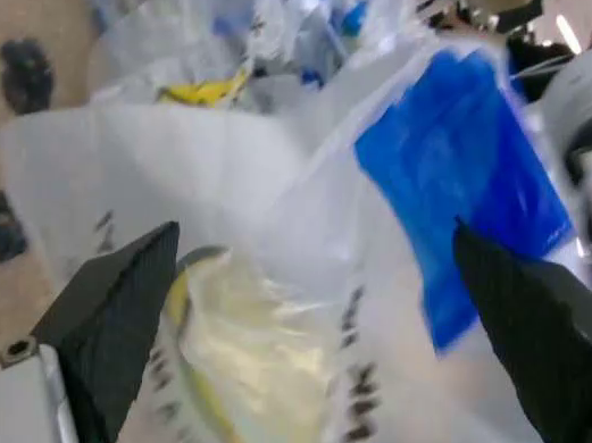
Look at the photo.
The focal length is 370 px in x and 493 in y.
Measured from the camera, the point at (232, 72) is 61.4 centimeters away.
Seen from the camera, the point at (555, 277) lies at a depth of 9.2 centimeters.
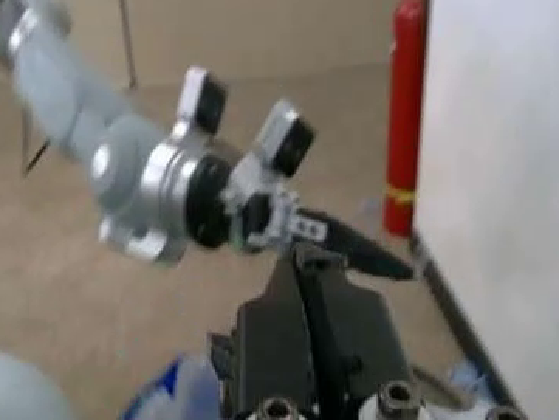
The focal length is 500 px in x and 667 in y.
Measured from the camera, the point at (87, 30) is 239.8 centimeters away.
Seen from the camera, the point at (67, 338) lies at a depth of 105.3 centimeters.
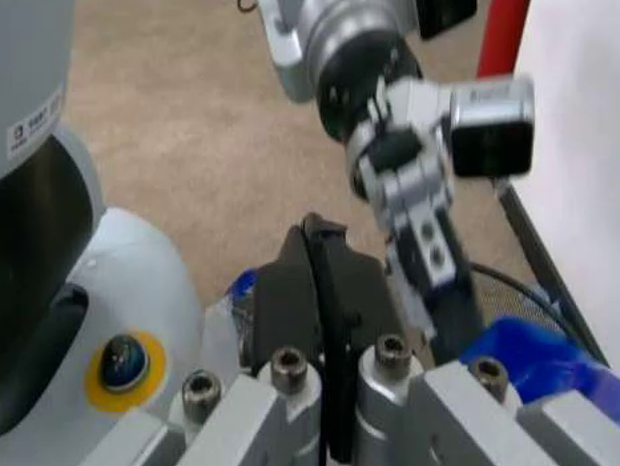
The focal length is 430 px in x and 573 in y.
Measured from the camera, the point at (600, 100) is 75.5 centimeters away.
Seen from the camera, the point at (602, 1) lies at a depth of 75.9 centimeters.
